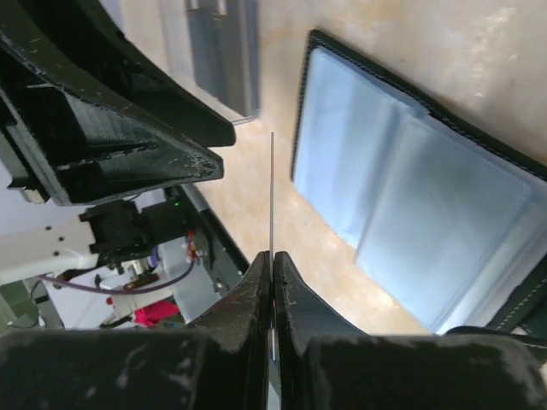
Estimate the camera's range to pixel (111, 54). [millimeters] Return JSON. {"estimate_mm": 194}
Estimate, in the real 3D scene, the distance from pixel (432, 81) to pixel (111, 54). [millimeters] Return JSON. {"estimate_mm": 159}
Pixel (442, 155) to pixel (87, 167), how far? [millimeters] Return JSON. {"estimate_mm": 173}
Nearer to camera: pixel (432, 81), or pixel (544, 67)? Return JSON. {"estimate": "pixel (544, 67)"}
Pixel (544, 67) is how far from pixel (476, 166)? [millimeters] Return JSON. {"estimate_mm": 36}
